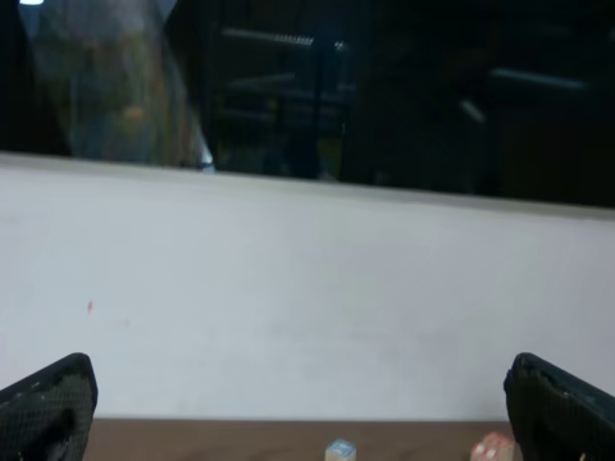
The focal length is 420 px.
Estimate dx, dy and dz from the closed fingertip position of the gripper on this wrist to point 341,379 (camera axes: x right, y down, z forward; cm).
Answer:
(5.7, 20.6, 57.3)

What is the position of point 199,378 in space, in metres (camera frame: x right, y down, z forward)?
(-0.165, 0.226, 0.631)

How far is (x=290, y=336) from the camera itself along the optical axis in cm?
64.9

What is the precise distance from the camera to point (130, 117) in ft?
1.901

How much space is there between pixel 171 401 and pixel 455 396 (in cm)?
46.4

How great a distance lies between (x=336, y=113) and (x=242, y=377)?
0.428 m

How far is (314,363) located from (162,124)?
1.401 ft

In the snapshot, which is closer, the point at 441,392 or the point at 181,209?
the point at 181,209

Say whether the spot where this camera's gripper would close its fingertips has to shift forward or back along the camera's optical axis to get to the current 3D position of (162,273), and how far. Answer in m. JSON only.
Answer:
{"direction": "forward", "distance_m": 0.514}

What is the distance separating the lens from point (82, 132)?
0.571 meters

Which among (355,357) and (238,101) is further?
(355,357)

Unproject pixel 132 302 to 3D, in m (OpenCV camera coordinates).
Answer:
(-0.257, 0.107, 0.606)

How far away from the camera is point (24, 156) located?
0.563m

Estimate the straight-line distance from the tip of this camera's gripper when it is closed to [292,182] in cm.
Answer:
54.2

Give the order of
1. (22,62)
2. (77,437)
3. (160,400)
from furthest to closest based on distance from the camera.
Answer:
(160,400) → (22,62) → (77,437)

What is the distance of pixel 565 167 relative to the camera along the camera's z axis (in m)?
0.696

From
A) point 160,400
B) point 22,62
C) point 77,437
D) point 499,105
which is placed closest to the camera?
point 77,437

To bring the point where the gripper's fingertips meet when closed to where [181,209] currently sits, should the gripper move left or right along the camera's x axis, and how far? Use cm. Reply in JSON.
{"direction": "left", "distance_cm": 18.1}

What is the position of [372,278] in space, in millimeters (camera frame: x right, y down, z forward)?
(102, 76, 664)

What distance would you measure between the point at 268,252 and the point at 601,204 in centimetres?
57.2

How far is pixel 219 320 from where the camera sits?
0.629 m

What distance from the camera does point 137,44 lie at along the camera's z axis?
569 mm

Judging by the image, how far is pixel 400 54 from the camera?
0.630m

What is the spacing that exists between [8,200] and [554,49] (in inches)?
33.54

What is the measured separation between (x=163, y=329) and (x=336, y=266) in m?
0.278

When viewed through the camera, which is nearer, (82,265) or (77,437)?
(77,437)

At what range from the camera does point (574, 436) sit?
6.9 centimetres
